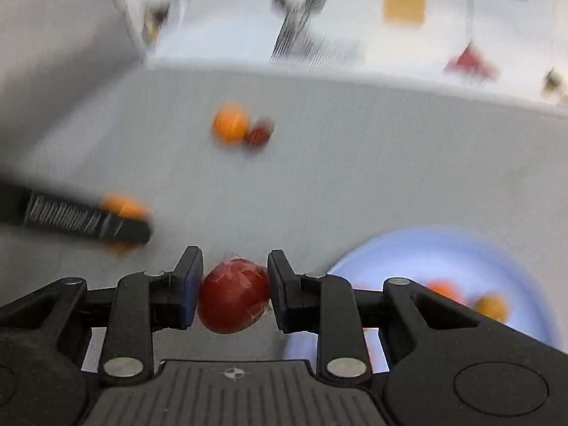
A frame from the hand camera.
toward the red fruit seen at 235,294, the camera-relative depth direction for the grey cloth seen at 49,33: closer
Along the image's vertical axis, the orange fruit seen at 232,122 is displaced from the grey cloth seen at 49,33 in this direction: down.
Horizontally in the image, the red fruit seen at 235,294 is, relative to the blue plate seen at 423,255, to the left.
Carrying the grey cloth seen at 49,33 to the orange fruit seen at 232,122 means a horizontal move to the right in the frame.
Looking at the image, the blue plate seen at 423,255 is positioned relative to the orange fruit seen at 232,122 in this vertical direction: down.
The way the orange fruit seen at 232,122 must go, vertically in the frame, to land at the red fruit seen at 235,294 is down.
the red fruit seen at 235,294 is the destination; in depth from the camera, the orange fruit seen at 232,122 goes closer
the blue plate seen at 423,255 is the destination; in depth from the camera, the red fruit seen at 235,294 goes farther
